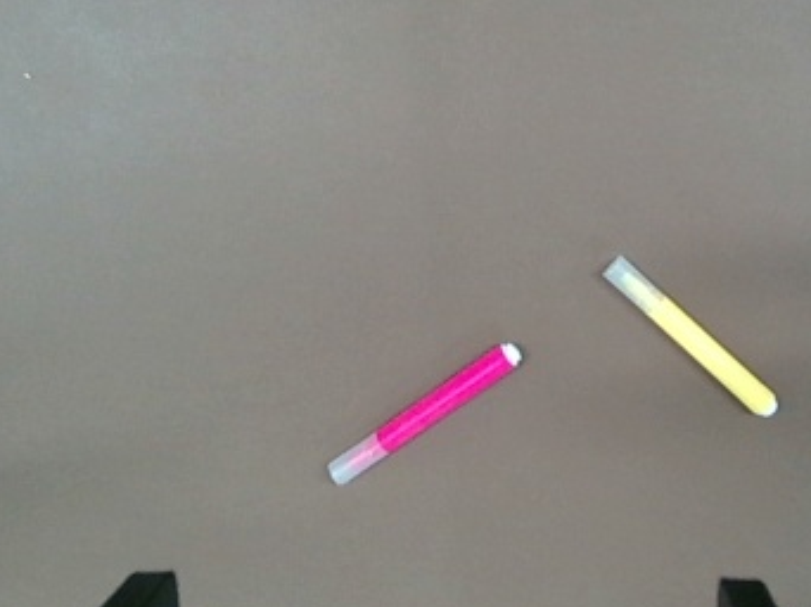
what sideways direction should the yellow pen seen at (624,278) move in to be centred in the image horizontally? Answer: left
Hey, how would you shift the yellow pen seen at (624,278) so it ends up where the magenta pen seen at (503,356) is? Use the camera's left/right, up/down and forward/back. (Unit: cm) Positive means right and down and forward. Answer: (-7.0, 4.6, 0.5)
